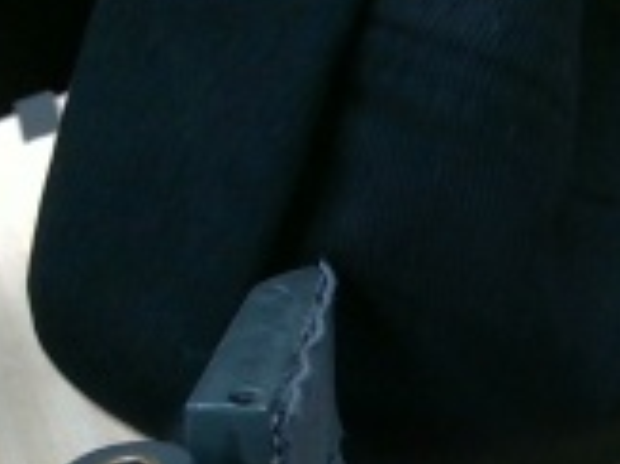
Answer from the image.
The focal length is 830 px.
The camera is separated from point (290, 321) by 0.088 m.
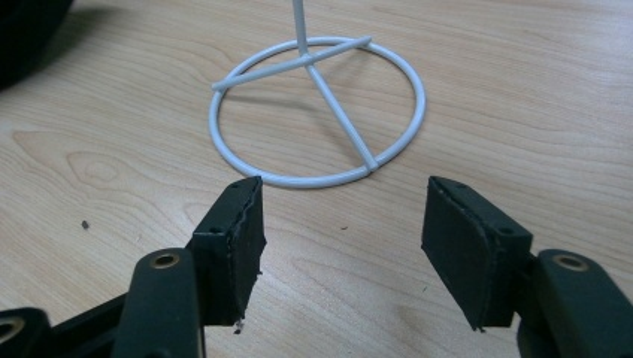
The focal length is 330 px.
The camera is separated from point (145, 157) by 0.196 m.
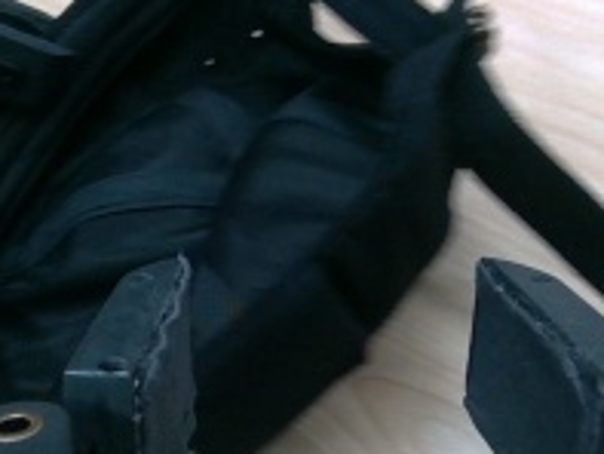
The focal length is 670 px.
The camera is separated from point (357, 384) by 0.183 m.
